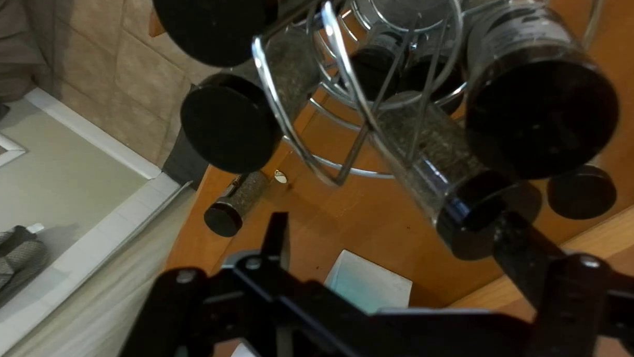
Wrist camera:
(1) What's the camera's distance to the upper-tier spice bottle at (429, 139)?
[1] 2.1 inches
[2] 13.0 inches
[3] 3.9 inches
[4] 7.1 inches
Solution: [4] 7.1 inches
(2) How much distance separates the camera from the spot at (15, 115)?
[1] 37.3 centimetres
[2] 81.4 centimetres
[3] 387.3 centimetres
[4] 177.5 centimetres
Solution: [4] 177.5 centimetres
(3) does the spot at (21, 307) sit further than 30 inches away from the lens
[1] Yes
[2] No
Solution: [1] Yes
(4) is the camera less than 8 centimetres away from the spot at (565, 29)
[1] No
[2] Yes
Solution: [1] No
